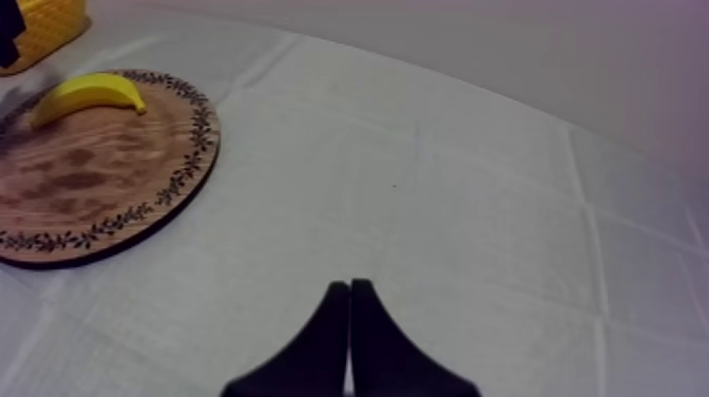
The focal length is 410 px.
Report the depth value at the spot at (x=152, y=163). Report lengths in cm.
34.2 cm

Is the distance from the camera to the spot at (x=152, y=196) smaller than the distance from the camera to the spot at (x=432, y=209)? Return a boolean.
true

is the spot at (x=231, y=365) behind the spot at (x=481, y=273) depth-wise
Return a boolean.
false

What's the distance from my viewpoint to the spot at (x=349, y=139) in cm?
44.0 cm

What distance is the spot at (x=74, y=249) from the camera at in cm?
25.6 cm

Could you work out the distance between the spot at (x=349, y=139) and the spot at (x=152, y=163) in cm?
20.7 cm

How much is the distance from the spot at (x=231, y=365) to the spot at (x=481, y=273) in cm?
22.1 cm

